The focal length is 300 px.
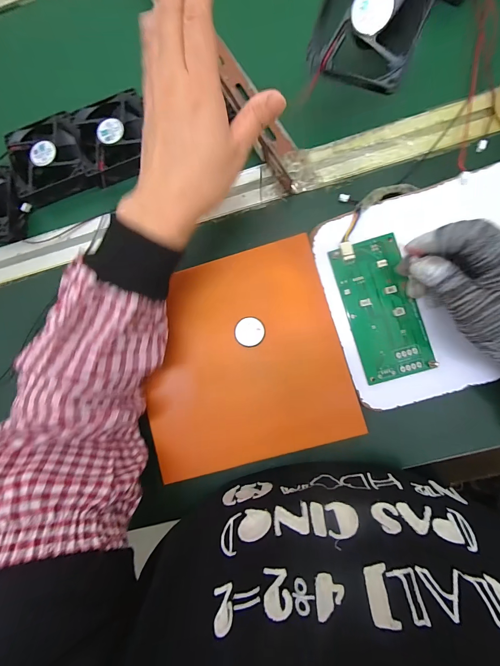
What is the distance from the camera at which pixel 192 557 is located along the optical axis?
226mm

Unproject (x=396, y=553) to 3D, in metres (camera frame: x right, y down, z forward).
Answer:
(0.096, 0.145, 0.198)

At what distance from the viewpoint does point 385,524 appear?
0.699 ft

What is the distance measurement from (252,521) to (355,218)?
28.2cm

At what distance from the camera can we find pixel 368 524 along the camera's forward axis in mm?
216

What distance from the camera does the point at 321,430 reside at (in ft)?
0.94

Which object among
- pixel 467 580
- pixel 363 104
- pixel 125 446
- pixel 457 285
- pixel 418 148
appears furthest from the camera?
pixel 363 104

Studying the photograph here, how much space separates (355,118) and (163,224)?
1.016 feet

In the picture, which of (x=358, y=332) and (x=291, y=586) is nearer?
(x=291, y=586)

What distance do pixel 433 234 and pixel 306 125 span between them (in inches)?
10.07

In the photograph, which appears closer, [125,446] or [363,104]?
[125,446]

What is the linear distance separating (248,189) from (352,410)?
0.25 m

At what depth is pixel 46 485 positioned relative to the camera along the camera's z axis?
0.664 ft

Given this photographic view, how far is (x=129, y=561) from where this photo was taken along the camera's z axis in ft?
0.76

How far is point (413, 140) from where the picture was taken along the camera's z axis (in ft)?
1.03

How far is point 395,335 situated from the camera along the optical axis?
0.29 m

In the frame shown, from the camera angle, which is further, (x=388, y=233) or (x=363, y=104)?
(x=363, y=104)

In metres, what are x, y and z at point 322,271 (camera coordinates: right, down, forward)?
(0.072, -0.061, 0.298)

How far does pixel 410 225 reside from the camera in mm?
296

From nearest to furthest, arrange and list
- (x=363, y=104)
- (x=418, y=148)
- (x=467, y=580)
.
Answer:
(x=467, y=580) < (x=418, y=148) < (x=363, y=104)

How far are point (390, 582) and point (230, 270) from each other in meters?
0.27

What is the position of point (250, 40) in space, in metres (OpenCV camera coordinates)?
(0.000, -0.423, 0.435)

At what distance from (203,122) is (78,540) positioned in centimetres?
28.5
